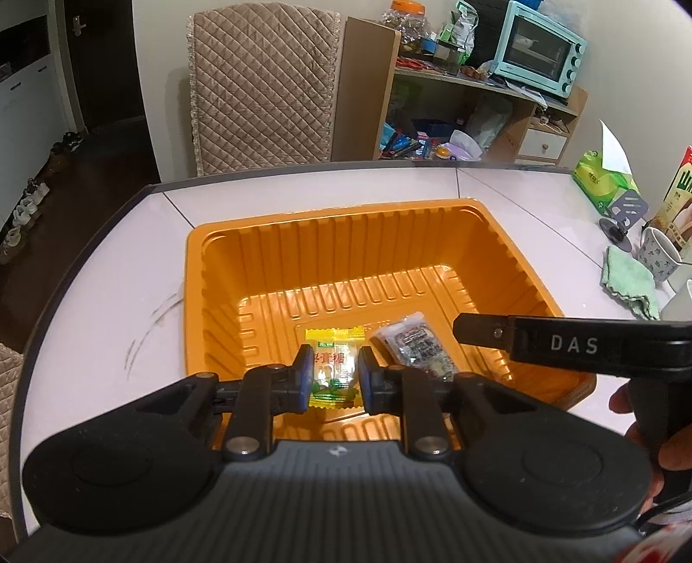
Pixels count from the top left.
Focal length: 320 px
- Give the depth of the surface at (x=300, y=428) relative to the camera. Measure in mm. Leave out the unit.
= 209
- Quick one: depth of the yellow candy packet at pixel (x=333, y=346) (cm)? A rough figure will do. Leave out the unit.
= 15
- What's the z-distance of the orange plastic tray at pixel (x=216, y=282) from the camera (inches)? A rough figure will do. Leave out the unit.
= 9
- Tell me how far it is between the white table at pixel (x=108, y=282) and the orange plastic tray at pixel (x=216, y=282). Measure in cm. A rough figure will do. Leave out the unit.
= 15
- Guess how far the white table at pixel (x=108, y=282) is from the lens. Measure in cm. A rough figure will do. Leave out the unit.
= 27
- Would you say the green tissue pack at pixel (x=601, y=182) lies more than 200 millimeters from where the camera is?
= Yes.
